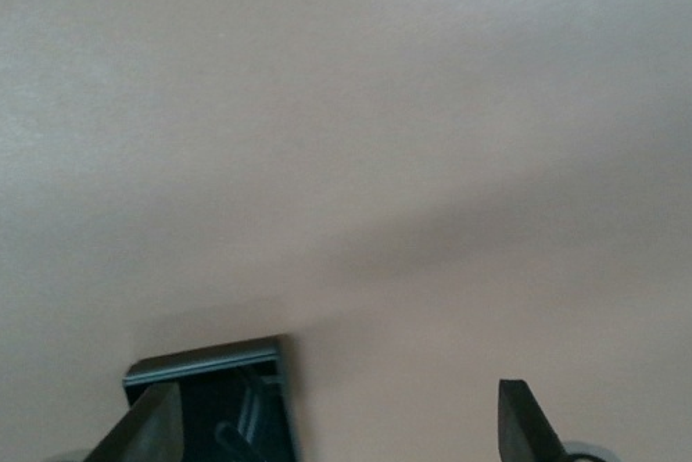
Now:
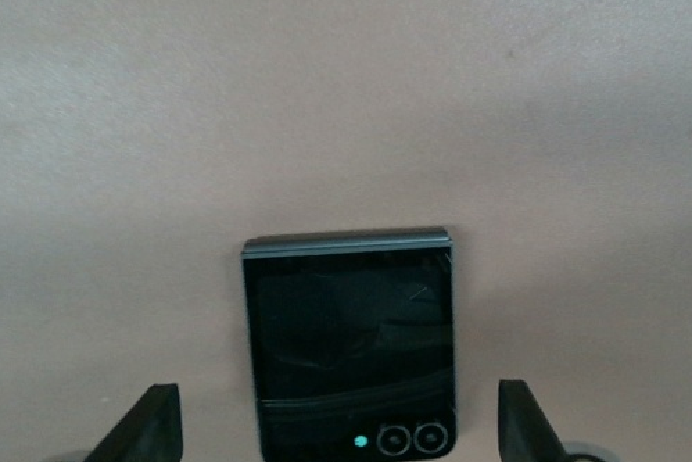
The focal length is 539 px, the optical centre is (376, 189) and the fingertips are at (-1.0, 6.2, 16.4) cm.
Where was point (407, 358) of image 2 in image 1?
[257, 436]
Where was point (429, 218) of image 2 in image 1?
[268, 329]
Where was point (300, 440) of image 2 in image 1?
out of view
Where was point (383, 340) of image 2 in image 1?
[238, 426]
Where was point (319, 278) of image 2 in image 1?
[186, 390]
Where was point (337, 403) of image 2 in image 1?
out of view
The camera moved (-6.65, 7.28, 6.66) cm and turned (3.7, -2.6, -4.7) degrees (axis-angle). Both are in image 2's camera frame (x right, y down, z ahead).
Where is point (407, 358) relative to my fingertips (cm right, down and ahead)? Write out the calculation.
In image 1: (257, 436)
Lens distortion: small
Without the rotation = (257, 436) rotated by (-3.7, 2.6, 4.7) degrees = (257, 467)
Shift in x = 257 - 407 = -150 px
Pixels from centre = 257 - 376 = -119 px
Depth = (focal length * move right - pixels from centre * move ahead) / shift = (539 * (-6.65) - (-119) * 6.66) / (-150) = (-3584.35 - (-792.54)) / (-150) = -2791.81 / (-150) = 18.6 cm
Right of the camera = (x - centre x) * depth / focal length = (407 - 376) * 18.6 / 539 = 1.1 cm
Down from the camera = (y - centre y) * depth / focal length = (358 - 189) * 18.6 / 539 = 5.8 cm
Offset = (right, down, depth) - fingertips = (1.1, 5.8, 18.6) - (-1.0, 6.2, 16.4) = (2.1, -0.4, 2.2) cm
Between the fingers? no
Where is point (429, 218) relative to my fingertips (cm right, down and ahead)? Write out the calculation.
In image 1: (268, 329)
Lens distortion: small
Without the rotation = (268, 329) rotated by (-3.7, 2.6, 4.7) degrees = (279, 357)
Shift in x = 279 - 429 = -150 px
Pixels from centre = 279 - 376 = -97 px
Depth = (focal length * move right - pixels from centre * move ahead) / shift = (539 * (-6.65) - (-97) * 6.66) / (-150) = (-3584.35 - (-646.02)) / (-150) = -2938.33 / (-150) = 19.6 cm
Right of the camera = (x - centre x) * depth / focal length = (429 - 376) * 19.6 / 539 = 1.9 cm
Down from the camera = (y - centre y) * depth / focal length = (218 - 189) * 19.6 / 539 = 1.1 cm
Offset = (right, down, depth) - fingertips = (1.9, 1.1, 19.6) - (-1.0, 6.2, 16.4) = (2.9, -5.1, 3.2) cm
Between the fingers? no
